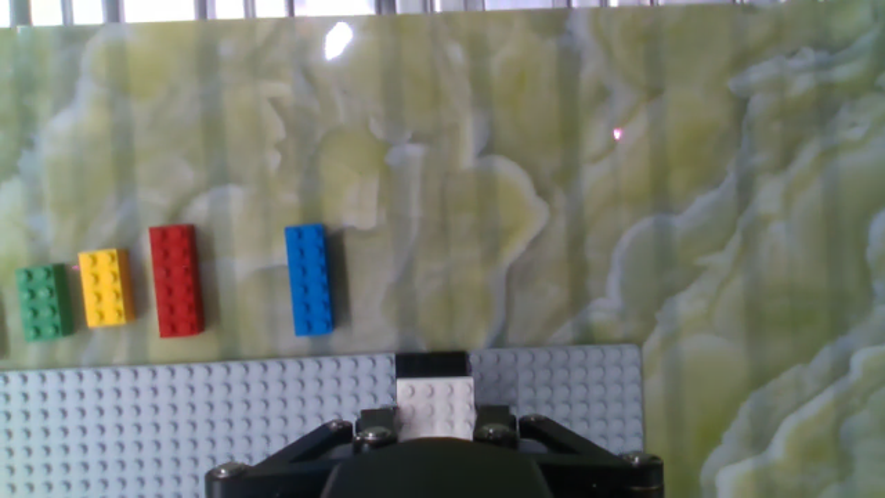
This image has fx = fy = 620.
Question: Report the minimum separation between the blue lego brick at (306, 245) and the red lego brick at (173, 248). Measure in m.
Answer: 0.04 m

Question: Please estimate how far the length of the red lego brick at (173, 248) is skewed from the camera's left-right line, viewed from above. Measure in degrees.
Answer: 84°

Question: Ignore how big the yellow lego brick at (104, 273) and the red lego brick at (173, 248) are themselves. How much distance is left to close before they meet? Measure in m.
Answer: 0.01 m

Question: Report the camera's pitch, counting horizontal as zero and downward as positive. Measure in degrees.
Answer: 87°

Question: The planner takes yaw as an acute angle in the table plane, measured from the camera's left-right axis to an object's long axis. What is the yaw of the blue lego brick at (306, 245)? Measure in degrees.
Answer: 84°

